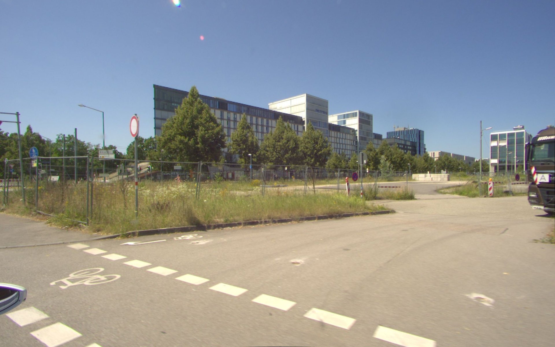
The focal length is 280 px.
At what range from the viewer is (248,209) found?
981cm

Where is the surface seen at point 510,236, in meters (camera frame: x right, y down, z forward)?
(6.21, 1.49, 7.56)

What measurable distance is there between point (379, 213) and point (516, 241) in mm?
6024

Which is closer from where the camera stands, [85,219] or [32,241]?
[32,241]

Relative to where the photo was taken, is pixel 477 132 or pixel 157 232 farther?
pixel 477 132

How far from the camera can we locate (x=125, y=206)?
9837 millimetres

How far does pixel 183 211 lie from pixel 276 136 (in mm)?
49482

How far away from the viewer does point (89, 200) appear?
8.56 m

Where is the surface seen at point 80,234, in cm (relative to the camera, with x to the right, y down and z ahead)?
(-505, 136, 726)

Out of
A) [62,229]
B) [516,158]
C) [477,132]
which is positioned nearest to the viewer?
[62,229]

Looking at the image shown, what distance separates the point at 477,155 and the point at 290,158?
30494 millimetres

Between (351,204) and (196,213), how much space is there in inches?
270

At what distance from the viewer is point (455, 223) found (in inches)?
393

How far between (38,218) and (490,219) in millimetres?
15800

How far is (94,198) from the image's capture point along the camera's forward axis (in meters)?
9.23

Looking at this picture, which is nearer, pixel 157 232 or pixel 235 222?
pixel 157 232

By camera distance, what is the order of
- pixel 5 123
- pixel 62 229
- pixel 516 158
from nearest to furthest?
pixel 62 229 → pixel 5 123 → pixel 516 158

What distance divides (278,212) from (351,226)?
2.62 metres

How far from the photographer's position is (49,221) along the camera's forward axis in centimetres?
840

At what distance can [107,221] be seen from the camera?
7733 millimetres

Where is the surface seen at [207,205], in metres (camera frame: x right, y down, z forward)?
(-2.40, 0.88, 9.66)

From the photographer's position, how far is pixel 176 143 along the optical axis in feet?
131

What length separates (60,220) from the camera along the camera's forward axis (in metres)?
8.26
